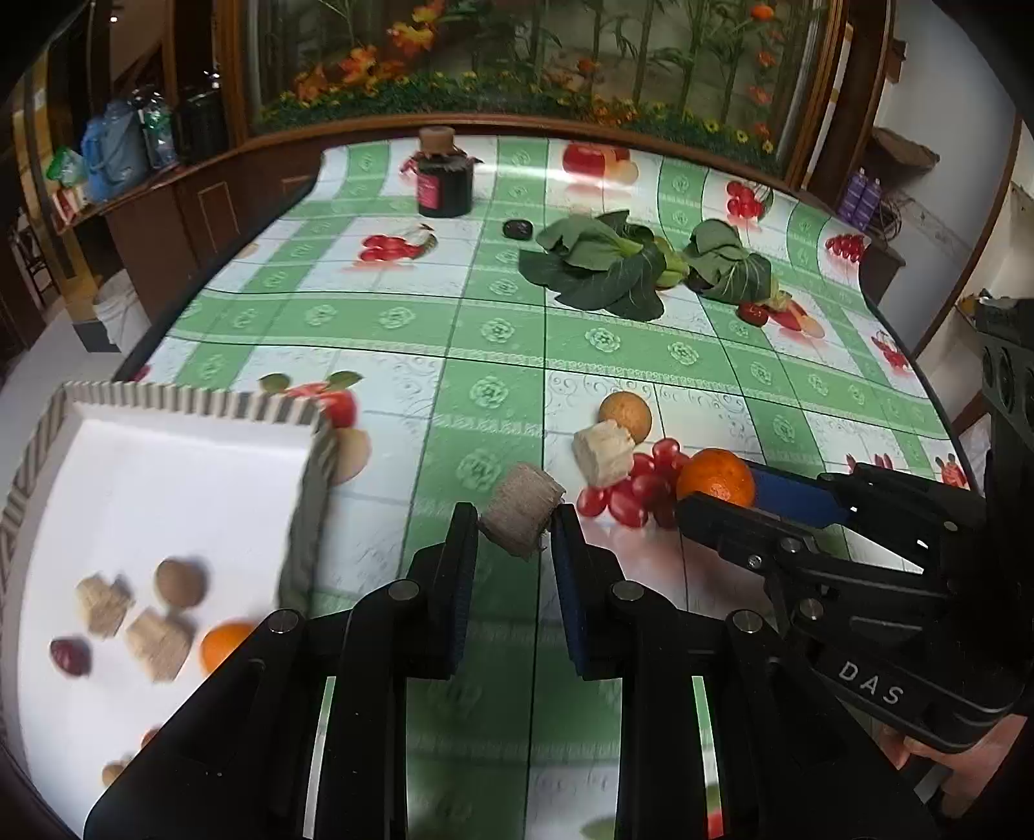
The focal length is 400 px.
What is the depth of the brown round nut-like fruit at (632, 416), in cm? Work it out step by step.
True size ≈ 2.6 cm
Endpoints: (604, 399), (650, 427)
Size in the image = √((650 - 604)² + (427 - 399)²) = 54 px
Distance = focal length · true size / size in the image = 400 · 2.6 / 54 = 19.3 cm
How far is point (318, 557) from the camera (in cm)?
15.1
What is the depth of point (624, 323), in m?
0.266
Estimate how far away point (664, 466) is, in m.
0.195
